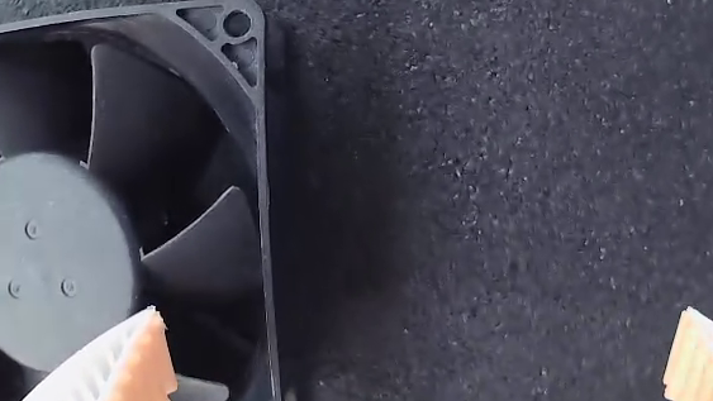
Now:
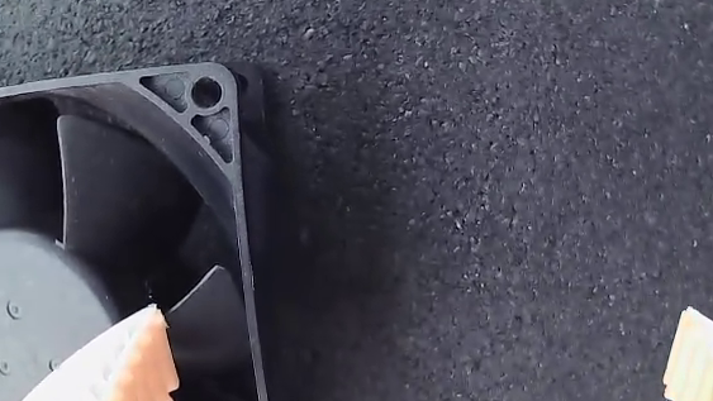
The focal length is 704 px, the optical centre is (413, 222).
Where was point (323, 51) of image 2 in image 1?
[338, 9]
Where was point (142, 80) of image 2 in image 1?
[178, 11]
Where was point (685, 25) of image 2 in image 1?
[668, 0]
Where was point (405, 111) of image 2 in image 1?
[411, 66]
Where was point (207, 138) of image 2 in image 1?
[234, 64]
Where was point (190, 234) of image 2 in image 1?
[209, 163]
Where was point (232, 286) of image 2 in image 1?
[247, 210]
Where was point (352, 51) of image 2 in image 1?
[365, 10]
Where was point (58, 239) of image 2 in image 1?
[83, 160]
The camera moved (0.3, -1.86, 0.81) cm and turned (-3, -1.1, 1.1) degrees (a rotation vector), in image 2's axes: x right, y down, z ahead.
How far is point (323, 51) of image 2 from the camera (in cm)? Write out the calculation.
In image 1: (338, 9)
Lens distortion: too large to triangulate
Depth by eye ≈ 12.9 cm
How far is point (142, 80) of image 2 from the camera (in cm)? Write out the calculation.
In image 1: (178, 11)
Lens distortion: too large to triangulate
Depth by eye ≈ 9.8 cm
